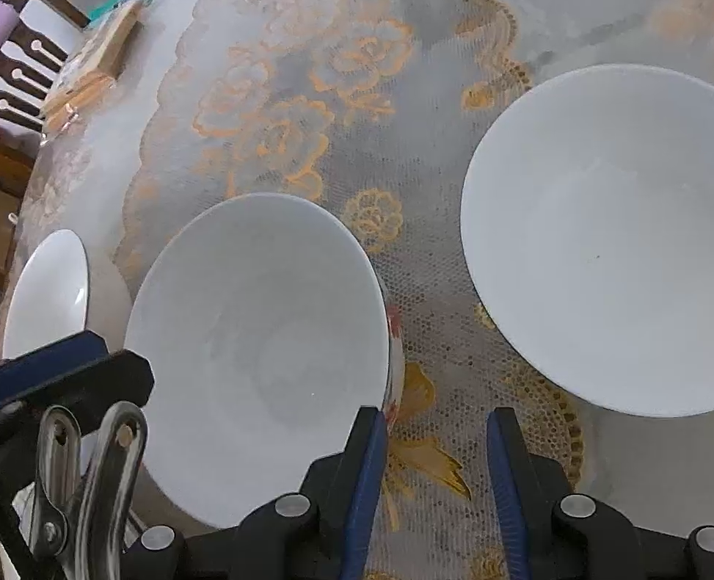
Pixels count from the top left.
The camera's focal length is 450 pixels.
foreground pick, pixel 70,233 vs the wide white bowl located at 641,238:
wide white bowl located at 641,238
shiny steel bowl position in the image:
no shiny steel bowl in this image
